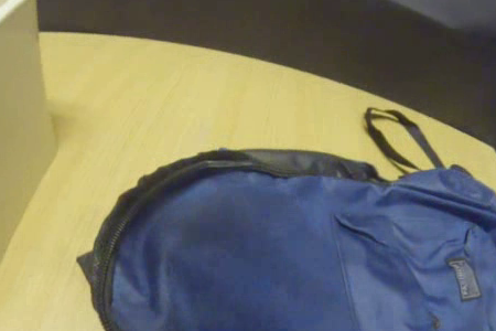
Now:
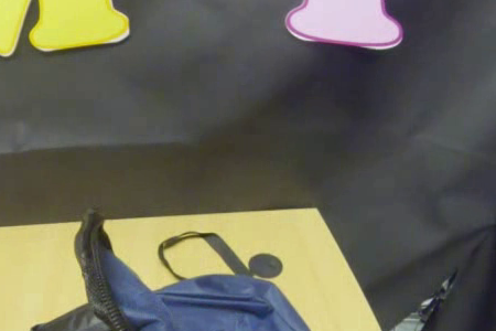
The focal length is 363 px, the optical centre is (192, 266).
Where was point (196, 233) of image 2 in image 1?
[398, 116]
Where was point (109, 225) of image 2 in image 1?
[302, 75]
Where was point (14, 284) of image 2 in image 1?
[177, 99]
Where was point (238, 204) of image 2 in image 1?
[432, 110]
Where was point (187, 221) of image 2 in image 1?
[382, 103]
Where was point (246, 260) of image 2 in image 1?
[445, 166]
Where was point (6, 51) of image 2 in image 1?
out of view
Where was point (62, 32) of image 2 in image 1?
out of view
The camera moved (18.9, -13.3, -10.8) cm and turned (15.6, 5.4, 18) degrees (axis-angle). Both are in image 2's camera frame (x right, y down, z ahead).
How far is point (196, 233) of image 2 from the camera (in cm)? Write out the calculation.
Same point in image 1: (398, 116)
Lens distortion: too large to triangulate
Estimated depth ≈ 65.9 cm
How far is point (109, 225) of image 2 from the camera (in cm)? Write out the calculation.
Same point in image 1: (302, 75)
Lens distortion: too large to triangulate
Estimated depth ≈ 68.1 cm
